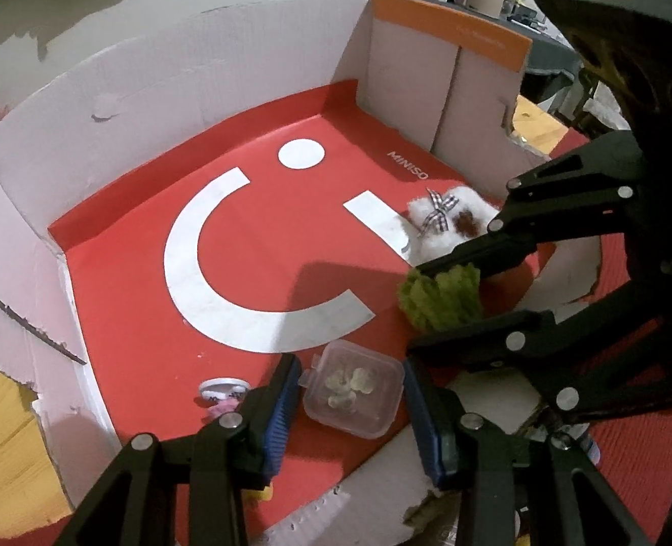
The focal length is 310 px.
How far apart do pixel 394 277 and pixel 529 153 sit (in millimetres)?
112

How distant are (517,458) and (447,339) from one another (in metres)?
0.053

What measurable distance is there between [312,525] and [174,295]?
118 mm

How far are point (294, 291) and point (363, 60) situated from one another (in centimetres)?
18.7

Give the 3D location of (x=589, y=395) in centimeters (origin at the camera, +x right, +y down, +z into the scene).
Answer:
(6.8, 3.3, 5.8)

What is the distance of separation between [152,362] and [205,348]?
0.093 feet

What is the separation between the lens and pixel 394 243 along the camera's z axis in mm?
159

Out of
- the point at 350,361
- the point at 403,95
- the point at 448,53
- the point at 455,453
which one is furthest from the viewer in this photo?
the point at 403,95

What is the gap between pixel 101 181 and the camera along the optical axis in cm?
13.9

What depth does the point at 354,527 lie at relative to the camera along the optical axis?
0.069m

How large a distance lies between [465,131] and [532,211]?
0.317ft

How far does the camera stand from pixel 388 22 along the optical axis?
0.535 ft

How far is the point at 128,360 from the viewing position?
119mm

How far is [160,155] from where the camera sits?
0.520ft

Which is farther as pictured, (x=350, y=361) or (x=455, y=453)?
(x=350, y=361)

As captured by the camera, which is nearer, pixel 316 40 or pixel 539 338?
pixel 539 338

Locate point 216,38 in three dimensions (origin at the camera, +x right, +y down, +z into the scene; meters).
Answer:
(-0.071, -0.135, 0.131)

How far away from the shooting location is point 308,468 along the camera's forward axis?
9.9 cm

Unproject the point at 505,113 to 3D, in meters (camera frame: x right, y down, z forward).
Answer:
(0.098, -0.095, 0.145)

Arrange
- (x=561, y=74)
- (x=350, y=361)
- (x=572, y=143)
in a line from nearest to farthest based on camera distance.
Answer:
(x=350, y=361)
(x=572, y=143)
(x=561, y=74)

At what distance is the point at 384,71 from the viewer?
7.67 inches

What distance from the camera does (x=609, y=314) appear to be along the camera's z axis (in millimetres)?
63

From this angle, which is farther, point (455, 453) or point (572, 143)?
point (572, 143)
